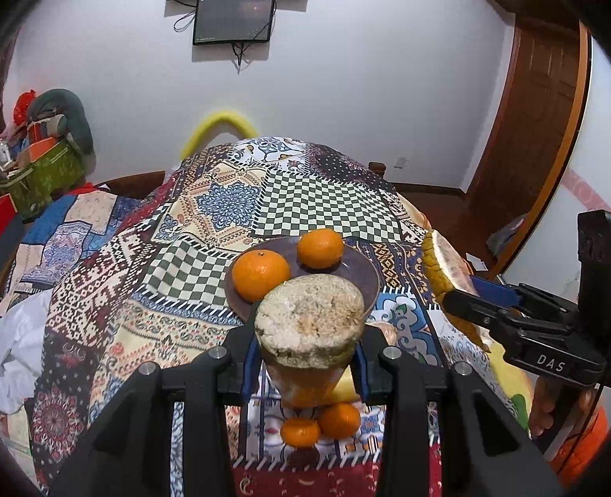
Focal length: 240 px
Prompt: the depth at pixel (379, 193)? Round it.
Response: About 56 centimetres

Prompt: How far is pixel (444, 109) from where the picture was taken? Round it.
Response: About 138 centimetres

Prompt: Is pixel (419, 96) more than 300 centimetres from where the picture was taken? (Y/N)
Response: N

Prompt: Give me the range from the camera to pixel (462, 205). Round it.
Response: About 189 centimetres

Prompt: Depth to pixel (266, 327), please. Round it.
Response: About 8 centimetres

